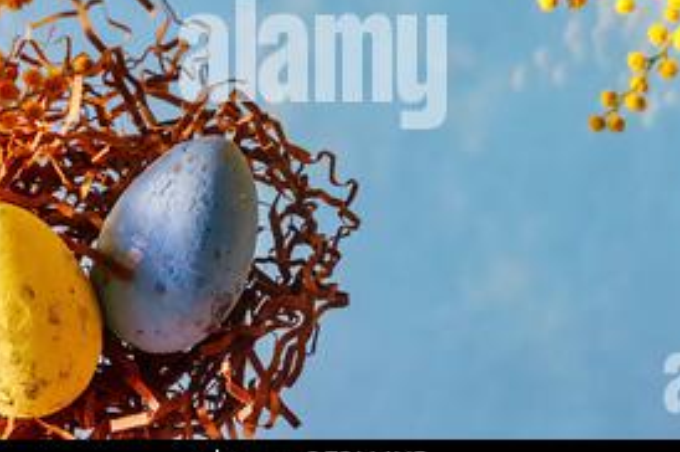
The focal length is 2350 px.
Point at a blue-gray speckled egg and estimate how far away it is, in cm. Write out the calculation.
Position in the image: (179, 247)
Edges: (140, 348), (224, 140)
Apparent size = sqrt((224 - 140)^2 + (348 - 140)^2) = 224 px
Actual size ≈ 4.5 cm
Depth = focal length * actual size / apparent size = 2350 * 4.5 / 224 = 47.2 cm
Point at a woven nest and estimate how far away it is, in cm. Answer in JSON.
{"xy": [75, 197], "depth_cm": 49.3}
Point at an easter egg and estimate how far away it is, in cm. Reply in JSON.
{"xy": [16, 314], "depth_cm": 44.8}
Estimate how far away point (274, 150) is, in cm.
49.8
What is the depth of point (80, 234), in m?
0.492
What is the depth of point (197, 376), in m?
0.478
